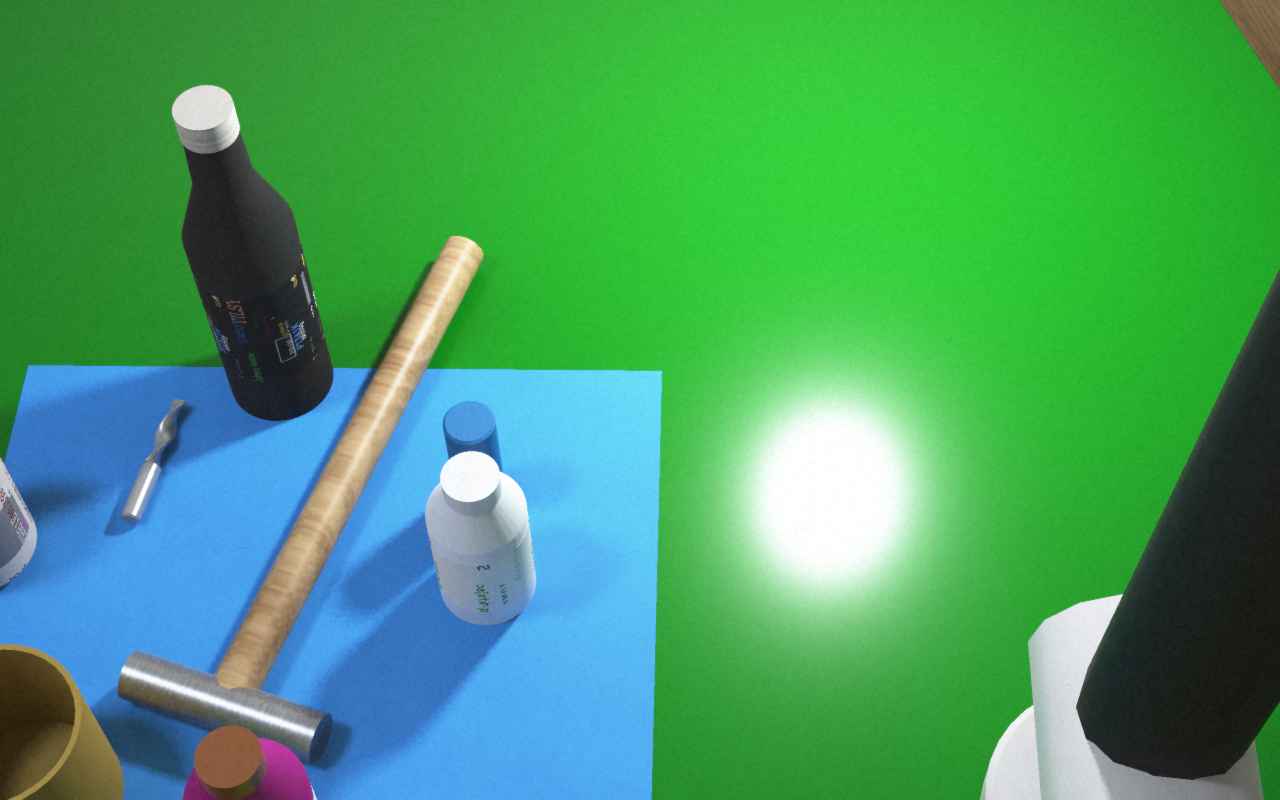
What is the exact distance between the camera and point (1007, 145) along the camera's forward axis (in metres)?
1.250

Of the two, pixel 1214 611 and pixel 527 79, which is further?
pixel 527 79

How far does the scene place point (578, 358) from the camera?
116.2cm

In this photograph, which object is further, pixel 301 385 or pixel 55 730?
pixel 301 385

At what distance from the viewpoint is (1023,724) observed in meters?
0.985

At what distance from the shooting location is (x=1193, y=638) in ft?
2.492

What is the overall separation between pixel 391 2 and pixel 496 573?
1.597 feet

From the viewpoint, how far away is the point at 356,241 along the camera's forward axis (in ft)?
3.990

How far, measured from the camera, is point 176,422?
3.729 feet

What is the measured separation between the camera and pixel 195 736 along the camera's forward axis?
40.49 inches

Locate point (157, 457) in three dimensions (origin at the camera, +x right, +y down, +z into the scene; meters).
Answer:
(-0.274, 0.033, 1.118)

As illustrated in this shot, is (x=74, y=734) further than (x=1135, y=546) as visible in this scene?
No

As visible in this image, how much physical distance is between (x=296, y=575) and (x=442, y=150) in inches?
12.97

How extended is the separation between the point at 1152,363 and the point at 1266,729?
0.235m

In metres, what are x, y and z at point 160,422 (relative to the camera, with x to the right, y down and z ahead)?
(-0.275, 0.013, 1.130)

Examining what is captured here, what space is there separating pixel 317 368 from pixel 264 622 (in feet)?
0.531

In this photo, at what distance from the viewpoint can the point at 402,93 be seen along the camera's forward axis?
128.6 cm

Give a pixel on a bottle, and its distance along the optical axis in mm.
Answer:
(249, 267), 1027 mm
